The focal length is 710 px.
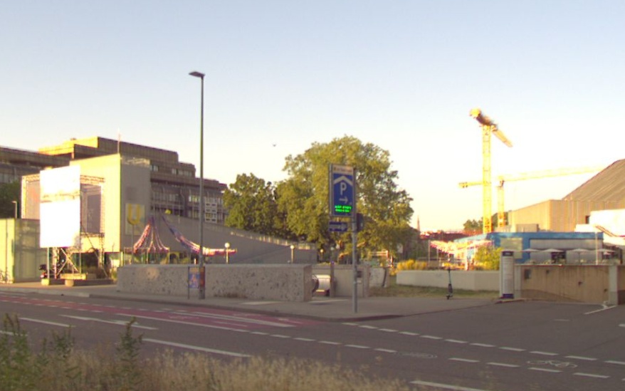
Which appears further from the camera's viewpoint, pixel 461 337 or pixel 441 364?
pixel 461 337

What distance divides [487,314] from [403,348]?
9468mm

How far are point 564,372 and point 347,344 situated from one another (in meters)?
4.25

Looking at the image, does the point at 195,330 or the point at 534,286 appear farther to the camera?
the point at 534,286

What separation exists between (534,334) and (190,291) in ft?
60.9

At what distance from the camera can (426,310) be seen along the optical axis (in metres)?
23.3

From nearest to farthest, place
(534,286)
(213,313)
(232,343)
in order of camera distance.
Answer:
(232,343) → (213,313) → (534,286)

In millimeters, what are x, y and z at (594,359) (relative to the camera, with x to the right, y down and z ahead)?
(4831, 2764, 12831)

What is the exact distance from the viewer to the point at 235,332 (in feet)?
50.0

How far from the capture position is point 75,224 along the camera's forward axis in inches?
1587

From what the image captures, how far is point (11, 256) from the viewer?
146ft

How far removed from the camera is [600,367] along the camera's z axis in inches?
458

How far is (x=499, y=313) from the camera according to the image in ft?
75.1

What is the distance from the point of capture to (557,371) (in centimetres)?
1089

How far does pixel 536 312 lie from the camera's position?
23.5 meters

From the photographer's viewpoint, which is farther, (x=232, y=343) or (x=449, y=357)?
(x=232, y=343)

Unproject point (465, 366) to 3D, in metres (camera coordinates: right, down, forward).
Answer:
(2.33, 2.55, 11.14)

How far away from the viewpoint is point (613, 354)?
13665mm

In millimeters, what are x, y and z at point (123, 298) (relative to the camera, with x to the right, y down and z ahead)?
(-7925, 4150, 28885)

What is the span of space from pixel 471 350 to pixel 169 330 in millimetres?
6295

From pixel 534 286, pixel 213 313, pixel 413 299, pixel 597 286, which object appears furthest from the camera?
pixel 597 286

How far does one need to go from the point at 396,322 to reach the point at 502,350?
5188 mm

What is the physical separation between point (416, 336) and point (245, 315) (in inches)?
259
